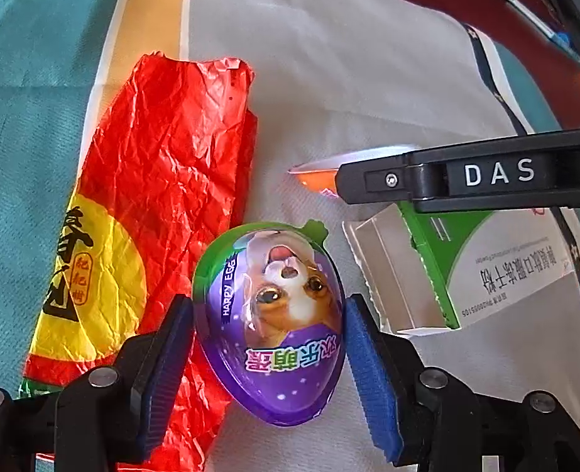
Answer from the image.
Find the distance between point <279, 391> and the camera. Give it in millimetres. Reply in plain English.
That's 108 mm.
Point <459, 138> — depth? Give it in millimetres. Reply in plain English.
Point <459, 138> sits about 283 mm away.
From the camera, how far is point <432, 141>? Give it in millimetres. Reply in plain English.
Approximately 269 mm.
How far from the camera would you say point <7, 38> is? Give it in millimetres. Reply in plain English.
Around 183 mm.
